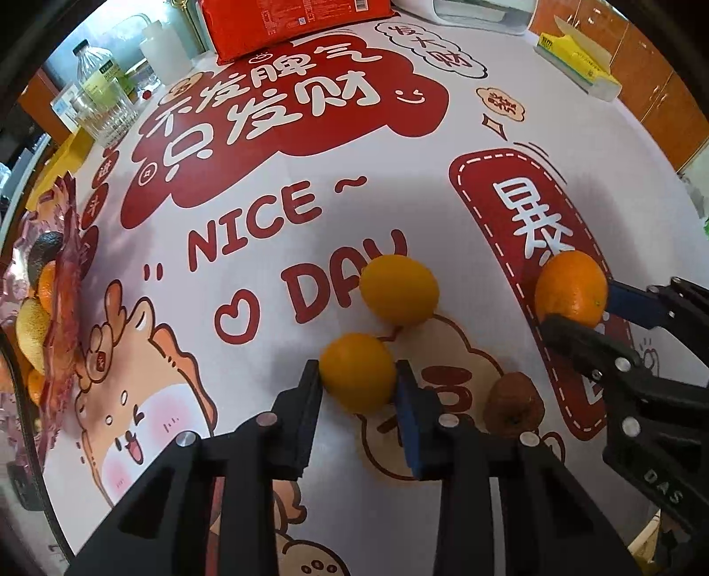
[request] i need the depth for point 341,146
Tell me briefly.
[reply] Roughly 0.168 meters from the viewpoint.
[request] how far away is point 449,367 from the camera in this shot
Tell me briefly.
[reply] It's 0.127 meters away.
[request] Find the distance between point 261,185 and point 438,157. Tell me briefly.
[reply] Roughly 0.121 meters in a straight line.
[request] What margin of depth does point 351,466 have over point 203,455? Tell me briefly.
[reply] It's 0.054 meters deeper.
[request] Point 438,157 is how far from the camera? Tell me briefly.
[reply] That's 0.161 meters.
[request] Give me the range from the camera to point 126,263. Tell me briefly.
[reply] Maybe 0.160 meters.
